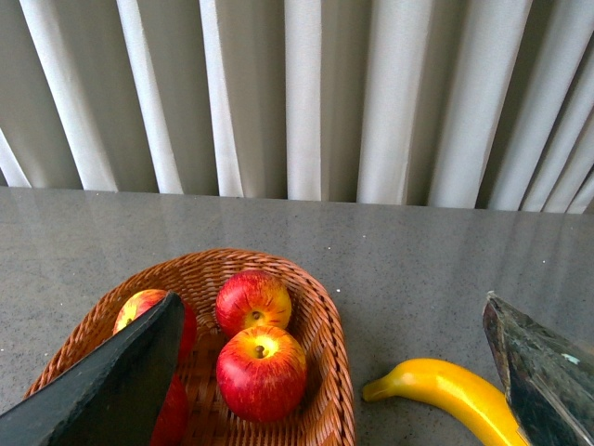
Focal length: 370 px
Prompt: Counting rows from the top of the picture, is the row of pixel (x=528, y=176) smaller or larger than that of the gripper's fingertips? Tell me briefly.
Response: The row number is smaller for pixel (x=528, y=176).

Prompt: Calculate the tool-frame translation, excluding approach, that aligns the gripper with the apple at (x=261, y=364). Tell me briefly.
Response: Shift 35 mm to the left and 153 mm down.

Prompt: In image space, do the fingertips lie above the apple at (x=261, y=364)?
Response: Yes.

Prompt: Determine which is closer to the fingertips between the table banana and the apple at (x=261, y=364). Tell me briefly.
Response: The closer one is the apple.

